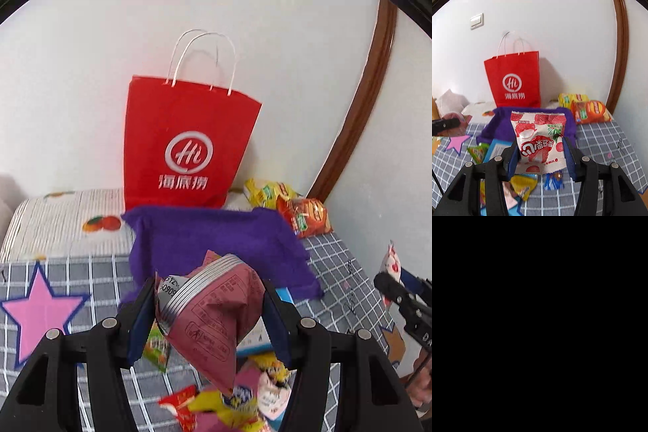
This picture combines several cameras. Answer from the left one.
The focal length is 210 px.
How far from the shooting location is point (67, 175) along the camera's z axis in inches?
15.01

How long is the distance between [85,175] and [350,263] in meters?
0.741

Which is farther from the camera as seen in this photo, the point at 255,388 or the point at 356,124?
the point at 356,124

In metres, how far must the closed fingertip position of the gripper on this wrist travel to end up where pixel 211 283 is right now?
0.037

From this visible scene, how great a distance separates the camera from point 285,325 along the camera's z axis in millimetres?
68

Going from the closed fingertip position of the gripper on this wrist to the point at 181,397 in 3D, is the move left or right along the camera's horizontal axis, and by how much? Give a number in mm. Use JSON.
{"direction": "left", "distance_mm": 35}

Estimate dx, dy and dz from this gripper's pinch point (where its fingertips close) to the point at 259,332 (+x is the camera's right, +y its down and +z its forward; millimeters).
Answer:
(64, 109, 107)

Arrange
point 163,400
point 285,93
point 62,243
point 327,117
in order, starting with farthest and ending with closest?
point 327,117, point 285,93, point 62,243, point 163,400

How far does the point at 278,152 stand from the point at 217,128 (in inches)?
12.56

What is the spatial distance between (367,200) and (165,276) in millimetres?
691

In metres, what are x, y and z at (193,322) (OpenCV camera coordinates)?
(-0.010, 0.047, 0.082)

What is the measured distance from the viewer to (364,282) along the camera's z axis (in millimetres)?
446

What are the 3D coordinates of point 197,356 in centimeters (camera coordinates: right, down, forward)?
(-0.8, 6.4, 7.7)

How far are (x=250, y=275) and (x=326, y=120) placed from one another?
666 millimetres

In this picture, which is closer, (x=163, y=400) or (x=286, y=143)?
(x=163, y=400)

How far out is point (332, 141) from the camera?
627 millimetres

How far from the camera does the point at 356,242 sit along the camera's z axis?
2.053 ft

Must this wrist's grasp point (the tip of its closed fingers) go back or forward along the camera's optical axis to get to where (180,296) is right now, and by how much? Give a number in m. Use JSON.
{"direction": "back", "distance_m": 0.041}

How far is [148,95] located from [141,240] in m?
0.234

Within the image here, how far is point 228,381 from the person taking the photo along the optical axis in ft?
0.247

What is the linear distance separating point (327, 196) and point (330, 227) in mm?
247

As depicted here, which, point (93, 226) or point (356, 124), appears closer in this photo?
point (93, 226)

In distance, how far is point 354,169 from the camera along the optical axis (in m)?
0.615

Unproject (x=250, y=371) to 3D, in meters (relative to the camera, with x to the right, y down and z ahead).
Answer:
(0.047, 0.200, 0.206)

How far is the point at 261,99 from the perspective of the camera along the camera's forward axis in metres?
0.442

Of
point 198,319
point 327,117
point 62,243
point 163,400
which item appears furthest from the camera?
point 327,117

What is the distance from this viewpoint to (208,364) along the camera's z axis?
0.252ft
